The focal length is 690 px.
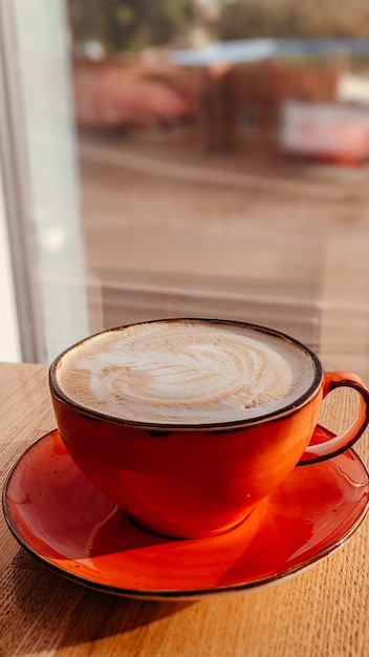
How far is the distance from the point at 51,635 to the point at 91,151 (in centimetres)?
397

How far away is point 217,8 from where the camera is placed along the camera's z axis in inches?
151

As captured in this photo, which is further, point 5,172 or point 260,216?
point 260,216

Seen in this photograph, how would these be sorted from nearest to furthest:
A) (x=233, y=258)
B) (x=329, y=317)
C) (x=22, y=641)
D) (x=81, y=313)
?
(x=22, y=641), (x=81, y=313), (x=329, y=317), (x=233, y=258)

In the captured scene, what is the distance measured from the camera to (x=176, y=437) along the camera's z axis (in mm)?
262

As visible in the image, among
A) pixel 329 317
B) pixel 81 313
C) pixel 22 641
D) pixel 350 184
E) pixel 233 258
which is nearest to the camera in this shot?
pixel 22 641

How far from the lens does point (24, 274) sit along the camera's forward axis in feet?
3.74

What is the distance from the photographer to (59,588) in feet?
0.95

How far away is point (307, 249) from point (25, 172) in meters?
1.36

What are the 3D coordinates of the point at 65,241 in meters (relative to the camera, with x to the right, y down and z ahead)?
(-0.24, -0.17, 1.36)

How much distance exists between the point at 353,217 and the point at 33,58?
7.05ft

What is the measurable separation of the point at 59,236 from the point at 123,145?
2995 millimetres

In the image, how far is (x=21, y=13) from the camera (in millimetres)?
1146

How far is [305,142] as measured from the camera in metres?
3.90

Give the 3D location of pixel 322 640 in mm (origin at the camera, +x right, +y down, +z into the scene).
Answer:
(53, 119, 264)

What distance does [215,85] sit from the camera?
13.7 feet

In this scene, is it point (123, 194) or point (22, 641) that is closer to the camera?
point (22, 641)

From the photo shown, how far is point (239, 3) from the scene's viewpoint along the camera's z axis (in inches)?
149

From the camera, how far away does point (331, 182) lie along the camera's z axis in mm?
3756

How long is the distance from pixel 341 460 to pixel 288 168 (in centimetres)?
380

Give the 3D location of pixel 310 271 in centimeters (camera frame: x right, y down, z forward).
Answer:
(36, -16, 195)

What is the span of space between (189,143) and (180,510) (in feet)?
13.6

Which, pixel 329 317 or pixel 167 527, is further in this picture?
pixel 329 317
